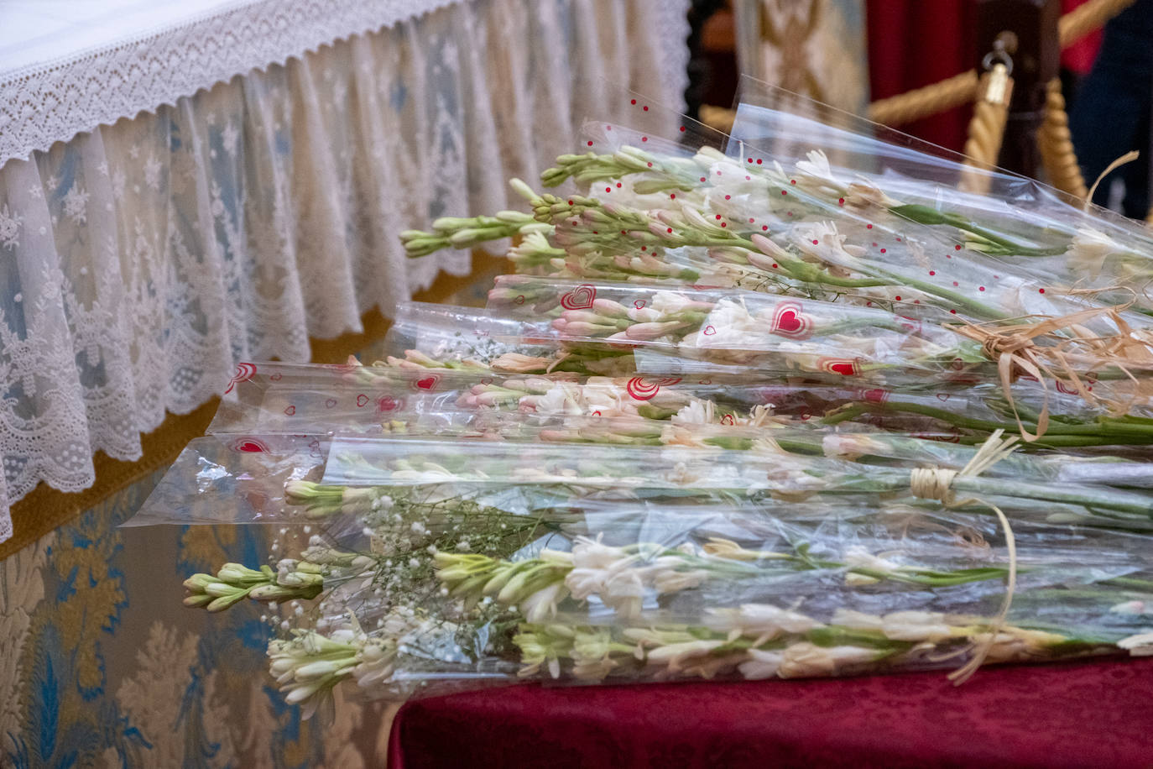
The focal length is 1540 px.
Prompt: Test: the green flower stem near 972,228 width greater than 0.022 meters? Return a boolean.
Response: false

Prompt: The gold braided rope near 986,130 — depth? Answer in a sentence.
Response: Relative to the camera, the gold braided rope near 986,130 sits at a depth of 2.1 meters.

Prompt: Q: distance between the raffia tie near 948,497 and the green flower stem near 972,228? Answer in a sentence.
Response: distance from the raffia tie near 948,497 to the green flower stem near 972,228 is roughly 0.3 meters

